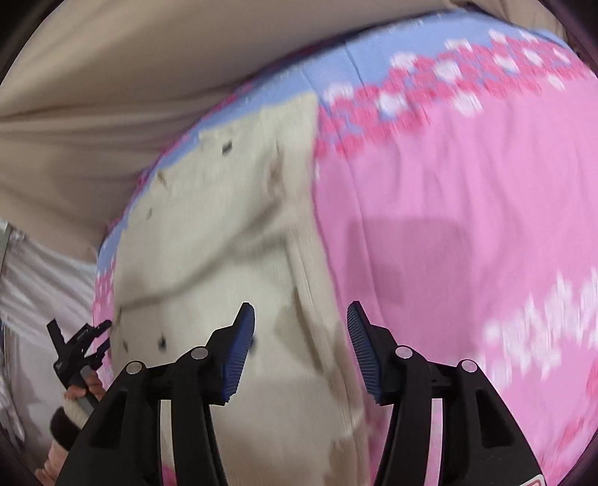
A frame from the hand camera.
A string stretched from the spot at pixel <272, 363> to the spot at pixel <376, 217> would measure 14.9 centimeters.
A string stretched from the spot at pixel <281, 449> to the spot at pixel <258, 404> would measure 4.9 centimeters.
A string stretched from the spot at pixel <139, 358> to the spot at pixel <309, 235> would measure 36.5 centimeters.
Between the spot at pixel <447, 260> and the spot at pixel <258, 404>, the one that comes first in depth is the spot at pixel <447, 260>.
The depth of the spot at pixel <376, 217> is 17.9 centimeters.
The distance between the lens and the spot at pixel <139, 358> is 30.2 centimeters.
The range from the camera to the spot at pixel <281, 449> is 15.1 centimeters.
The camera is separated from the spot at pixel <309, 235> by 19.4 centimeters.
